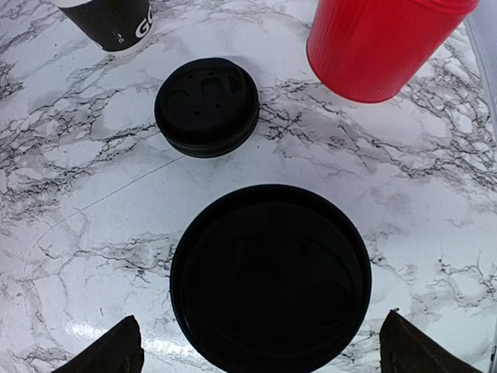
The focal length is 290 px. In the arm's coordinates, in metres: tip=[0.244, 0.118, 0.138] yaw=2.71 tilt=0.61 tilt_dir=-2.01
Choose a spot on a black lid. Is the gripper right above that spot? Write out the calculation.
Black lid: at (271, 277)
Spot straight below the gripper: (260, 324)
Error right in the picture ≈ 0.004 m
Error up in the picture ≈ 0.020 m
Picture right, in the arm's axes = (cos(yaw), sin(yaw)) = (cos(2.71), sin(2.71)) = (-0.908, 0.418)
Picture up, in the arm's axes = (-sin(yaw), cos(yaw)) = (-0.418, -0.908)
Move = error right × picture right + error up × picture up = 0.004 × (-0.908, 0.418) + 0.020 × (-0.418, -0.908) = (-0.012, -0.016) m
Goal = tip + move = (0.244, 0.118) + (-0.012, -0.016) = (0.232, 0.102) m
Length of the move = √((-0.012)² + (-0.016)²) = 0.02000 m
Lined up (within 0.02 m)? 0.02000 ≥ 0.02, so no
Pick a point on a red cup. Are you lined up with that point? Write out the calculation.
Red cup: at (370, 41)
Spot straight below the gripper: (260, 324)
Error right in the picture ≈ 0.076 m
Error up in the picture ≈ 0.160 m
Picture right, in the arm's axes = (cos(yaw), sin(yaw)) = (cos(2.71), sin(2.71)) = (-0.908, 0.418)
Picture up, in the arm's axes = (-sin(yaw), cos(yaw)) = (-0.418, -0.908)
Move = error right × picture right + error up × picture up = 0.076 × (-0.908, 0.418) + 0.160 × (-0.418, -0.908) = (-0.136, -0.114) m
Goal = tip + move = (0.244, 0.118) + (-0.136, -0.114) = (0.108, 0.004) m
Length of the move = √((-0.136)² + (-0.114)²) = 0.177 m
Lined up (within 0.02 m)? 0.177 ≥ 0.02, so no
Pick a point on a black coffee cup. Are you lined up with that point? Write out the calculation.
Black coffee cup: at (117, 21)
Spot straight below the gripper: (260, 324)
Error right in the picture ≈ -0.121 m
Error up in the picture ≈ 0.215 m
Picture right, in the arm's axes = (cos(yaw), sin(yaw)) = (cos(2.71), sin(2.71)) = (-0.908, 0.418)
Picture up, in the arm's axes = (-sin(yaw), cos(yaw)) = (-0.418, -0.908)
Move = error right × picture right + error up × picture up = -0.121 × (-0.908, 0.418) + 0.215 × (-0.418, -0.908) = (0.020, -0.246) m
Goal = tip + move = (0.244, 0.118) + (0.020, -0.246) = (0.264, -0.128) m
Length of the move = √(0.020² + (-0.246)²) = 0.247 m
Lined up (within 0.02 m)? 0.247 ≥ 0.02, so no
